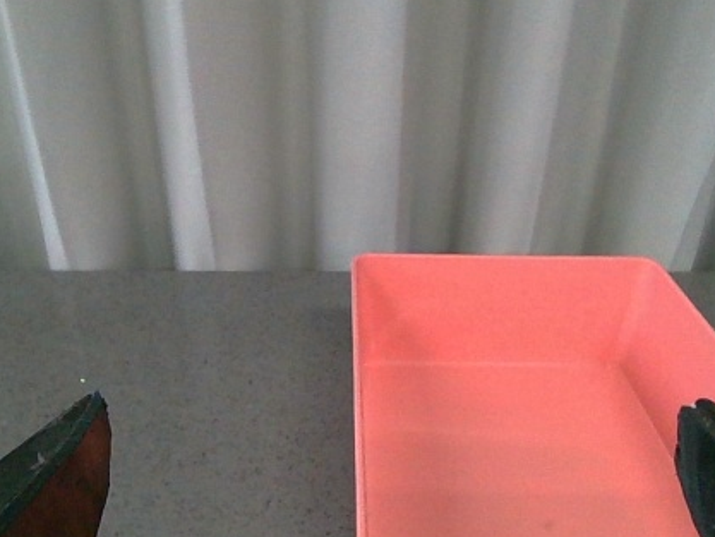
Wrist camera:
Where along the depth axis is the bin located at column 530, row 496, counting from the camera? ~0.449 m
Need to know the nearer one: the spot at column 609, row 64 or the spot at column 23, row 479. the spot at column 23, row 479
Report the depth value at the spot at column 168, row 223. ~0.717 m
